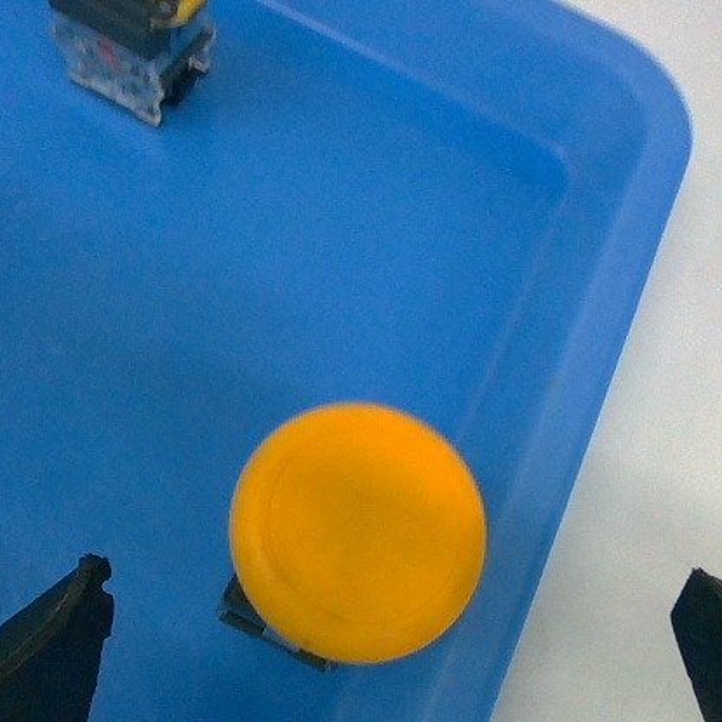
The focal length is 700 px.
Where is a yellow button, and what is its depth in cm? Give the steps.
Position in the image: (357, 531)
Opposite edges: (349, 663), (366, 405)
Size in pixels = √((366 - 349)² + (663 - 405)²) = 259 px
Actual size ≈ 3.8 cm
Depth = focal length · actual size / size in pixels = 700 · 3.8 / 259 = 10.3 cm
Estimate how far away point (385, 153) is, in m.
0.216
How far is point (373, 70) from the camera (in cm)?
22.5
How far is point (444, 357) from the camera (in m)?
0.197
